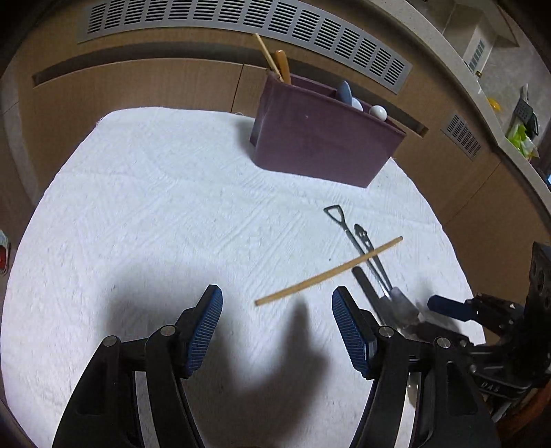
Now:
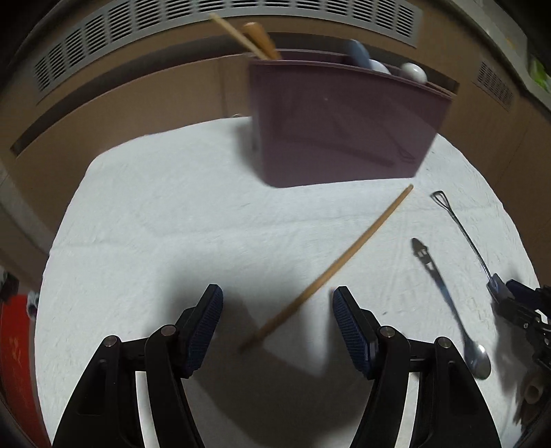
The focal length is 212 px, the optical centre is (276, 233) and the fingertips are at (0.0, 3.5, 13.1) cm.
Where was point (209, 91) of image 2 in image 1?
[225, 88]
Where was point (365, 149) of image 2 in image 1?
[331, 158]
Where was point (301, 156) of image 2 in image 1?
[287, 152]
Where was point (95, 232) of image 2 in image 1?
[112, 166]
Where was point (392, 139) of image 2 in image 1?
[353, 156]
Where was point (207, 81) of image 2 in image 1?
[226, 80]
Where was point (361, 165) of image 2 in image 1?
[327, 170]
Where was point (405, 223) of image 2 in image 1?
[351, 213]
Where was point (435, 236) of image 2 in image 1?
[373, 227]
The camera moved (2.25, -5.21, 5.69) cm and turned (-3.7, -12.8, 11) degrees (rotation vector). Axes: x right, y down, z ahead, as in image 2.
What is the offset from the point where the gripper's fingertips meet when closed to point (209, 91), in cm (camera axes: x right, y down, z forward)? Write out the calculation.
Same point in image 1: (225, 88)
Lens distortion: too large to triangulate
Depth by eye ≈ 22.0 cm
Right of the camera ≈ -8.7 cm
Down from the camera ≈ -18.4 cm
From the fingertips = (right, down, depth) - fingertips = (-8.7, -18.4, 22.0) - (0.0, 3.5, 13.1) = (-8.7, -21.9, 8.9) cm
Between the fingers? no
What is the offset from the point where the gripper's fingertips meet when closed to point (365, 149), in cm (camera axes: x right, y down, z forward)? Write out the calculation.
Same point in image 1: (331, 158)
Lens distortion: large, but it has little effect on this depth
With the camera's turn undone = (331, 158) rotated by (3.7, 12.8, -11) degrees = (369, 120)
Parallax in y = 120 - 149 = -29 px
Pixels from centre = 120 - 233 = -113 px
Depth = (focal length * move down - pixels from centre * move ahead) / parallax = (212 * (-5.21) - (-113) * 5.69) / (-29) = (-1104.52 - (-642.97)) / (-29) = -461.55 / (-29) = 15.9 cm
Right of the camera ≈ 7.5 cm
Down from the camera ≈ -7.1 cm
From the fingertips = (right, down, depth) - fingertips = (7.5, -7.1, 15.9) - (0.0, 3.5, 13.1) = (7.5, -10.6, 2.8) cm
Between the fingers? no
